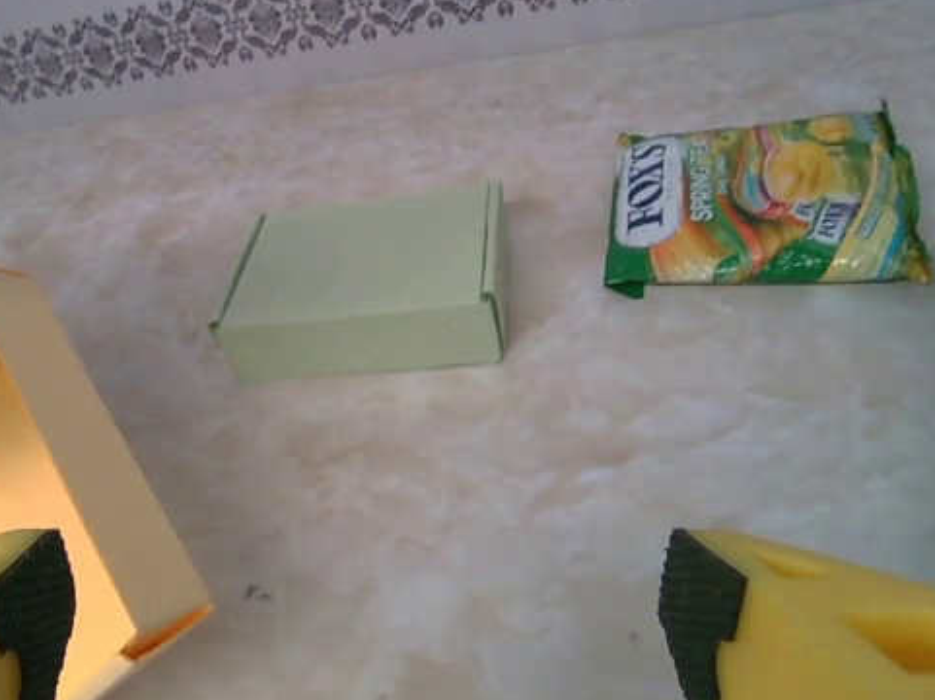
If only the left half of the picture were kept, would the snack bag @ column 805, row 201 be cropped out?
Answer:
yes
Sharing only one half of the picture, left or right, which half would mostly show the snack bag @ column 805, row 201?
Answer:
right
